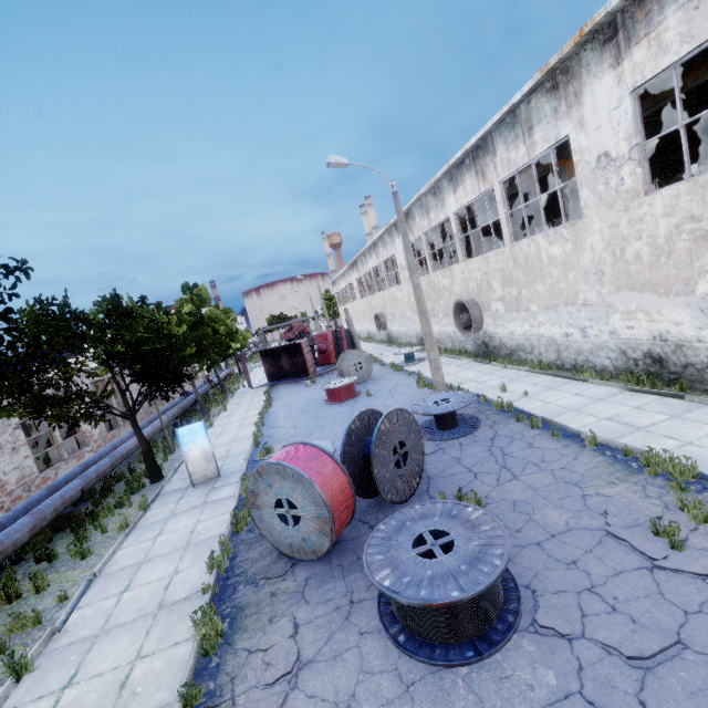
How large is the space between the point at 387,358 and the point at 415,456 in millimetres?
19666

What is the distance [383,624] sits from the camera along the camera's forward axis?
5.02 meters

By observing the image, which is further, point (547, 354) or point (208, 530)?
point (547, 354)

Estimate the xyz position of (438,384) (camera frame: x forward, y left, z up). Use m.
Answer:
(15.09, -3.61, -1.30)

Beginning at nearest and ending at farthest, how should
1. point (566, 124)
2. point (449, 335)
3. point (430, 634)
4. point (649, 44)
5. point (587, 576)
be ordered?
point (430, 634)
point (587, 576)
point (649, 44)
point (566, 124)
point (449, 335)

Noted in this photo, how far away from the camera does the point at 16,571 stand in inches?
373

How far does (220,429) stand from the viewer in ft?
62.9

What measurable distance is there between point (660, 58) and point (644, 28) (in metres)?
0.89

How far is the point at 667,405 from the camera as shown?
30.1ft

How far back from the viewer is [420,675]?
4281 millimetres

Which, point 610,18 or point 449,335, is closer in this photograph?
point 610,18

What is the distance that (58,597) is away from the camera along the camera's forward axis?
755 centimetres

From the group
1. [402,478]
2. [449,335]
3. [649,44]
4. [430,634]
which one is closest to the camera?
[430,634]

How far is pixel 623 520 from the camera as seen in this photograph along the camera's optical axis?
5.79 meters

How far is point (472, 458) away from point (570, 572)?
157 inches

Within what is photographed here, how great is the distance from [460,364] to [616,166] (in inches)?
446

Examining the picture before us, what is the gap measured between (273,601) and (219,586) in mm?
1414

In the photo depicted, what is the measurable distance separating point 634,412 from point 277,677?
9932mm

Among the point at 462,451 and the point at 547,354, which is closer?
the point at 462,451

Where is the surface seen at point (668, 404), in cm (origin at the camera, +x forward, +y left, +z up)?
(923, -821, -131)

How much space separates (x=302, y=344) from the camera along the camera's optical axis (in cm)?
2625

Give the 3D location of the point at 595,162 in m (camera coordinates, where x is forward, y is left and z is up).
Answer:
(10.48, -7.15, 5.68)

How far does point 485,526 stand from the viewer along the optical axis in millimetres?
5234
